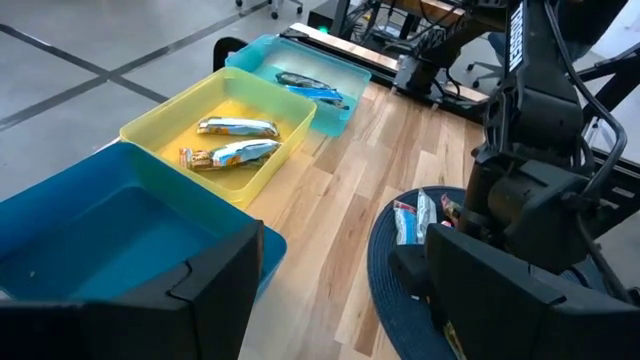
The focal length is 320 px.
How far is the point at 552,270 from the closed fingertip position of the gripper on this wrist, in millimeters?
236

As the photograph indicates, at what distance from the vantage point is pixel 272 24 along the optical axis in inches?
119.89

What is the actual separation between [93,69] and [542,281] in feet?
8.324

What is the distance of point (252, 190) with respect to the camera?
1.435 feet

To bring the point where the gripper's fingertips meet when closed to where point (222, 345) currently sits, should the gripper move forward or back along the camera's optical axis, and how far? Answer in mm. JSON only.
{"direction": "back", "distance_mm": 37}

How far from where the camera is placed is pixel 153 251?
37.8 centimetres

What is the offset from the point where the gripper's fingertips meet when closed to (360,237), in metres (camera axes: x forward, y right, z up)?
(0.354, 0.045, -0.059)

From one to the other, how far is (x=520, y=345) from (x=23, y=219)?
0.440 meters

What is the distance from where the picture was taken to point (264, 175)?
454mm

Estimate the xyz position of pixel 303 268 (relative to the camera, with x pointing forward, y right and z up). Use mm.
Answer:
(409, -24, -108)

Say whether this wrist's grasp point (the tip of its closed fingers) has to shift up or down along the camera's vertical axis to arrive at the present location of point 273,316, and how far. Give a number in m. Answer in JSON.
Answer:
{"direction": "down", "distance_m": 0.129}

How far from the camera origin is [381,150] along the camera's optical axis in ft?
2.030

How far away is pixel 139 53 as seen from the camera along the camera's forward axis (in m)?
2.236

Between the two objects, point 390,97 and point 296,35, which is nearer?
point 390,97

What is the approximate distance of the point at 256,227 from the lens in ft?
0.327

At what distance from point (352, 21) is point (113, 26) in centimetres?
179.0

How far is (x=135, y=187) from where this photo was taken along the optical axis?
431mm

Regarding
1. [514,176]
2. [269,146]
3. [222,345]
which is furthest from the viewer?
[269,146]

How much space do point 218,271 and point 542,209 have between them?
0.258m

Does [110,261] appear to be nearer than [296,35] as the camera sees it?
Yes

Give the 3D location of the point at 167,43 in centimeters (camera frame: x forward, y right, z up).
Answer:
(240.0, -115.6, 104.0)

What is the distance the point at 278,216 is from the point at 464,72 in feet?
10.393

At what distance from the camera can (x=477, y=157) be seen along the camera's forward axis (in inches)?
13.47

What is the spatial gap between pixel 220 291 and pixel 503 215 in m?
0.277

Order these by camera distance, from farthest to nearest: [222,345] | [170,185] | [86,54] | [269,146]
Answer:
1. [86,54]
2. [269,146]
3. [170,185]
4. [222,345]

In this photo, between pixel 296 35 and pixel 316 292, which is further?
pixel 296 35

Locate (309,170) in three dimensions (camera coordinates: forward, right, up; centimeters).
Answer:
(53.7, -2.1, 2.0)
